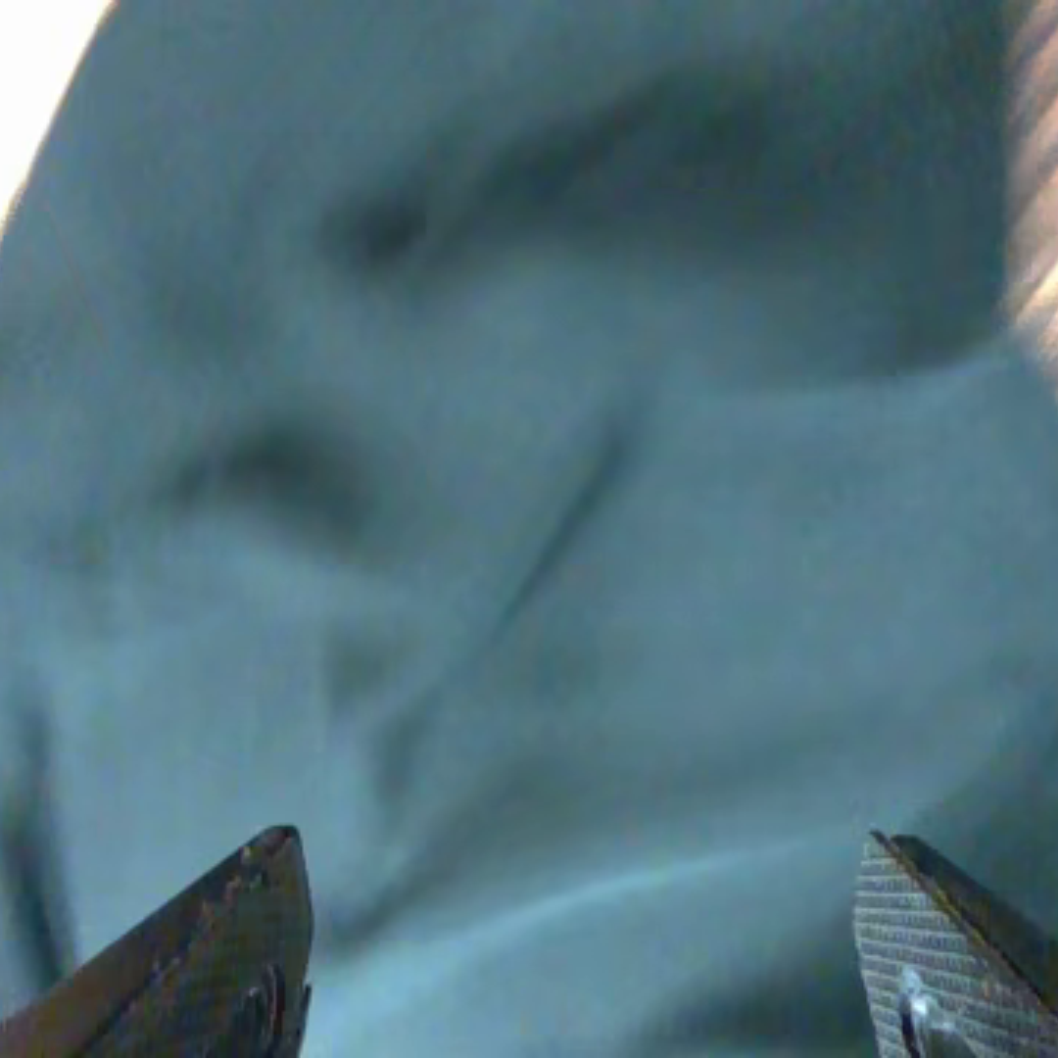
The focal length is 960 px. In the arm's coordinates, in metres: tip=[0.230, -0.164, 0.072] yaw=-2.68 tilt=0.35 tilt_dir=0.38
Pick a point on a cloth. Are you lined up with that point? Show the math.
Cloth: pixel (492, 515)
Going straight down, the gripper lands at: (771, 550)
Gap right in the picture ≈ -0.055 m
Gap up in the picture ≈ -0.001 m
Picture right, in the arm's axes = (cos(yaw), sin(yaw)) = (cos(-2.68), sin(-2.68)) = (-0.895, -0.445)
Picture up, in the arm's axes = (-sin(yaw), cos(yaw)) = (0.445, -0.895)
Move = gap right × picture right + gap up × picture up = -0.055 × (-0.895, -0.445) + (-0.001) × (0.445, -0.895) = (0.049, 0.025) m
Goal = tip + move = (0.230, -0.164) + (0.049, 0.025) = (0.279, -0.139) m
Distance to move = √(0.049² + 0.025²) = 0.055 m
Lined up (within 0.02 m)? 0.055 ≥ 0.02, so no
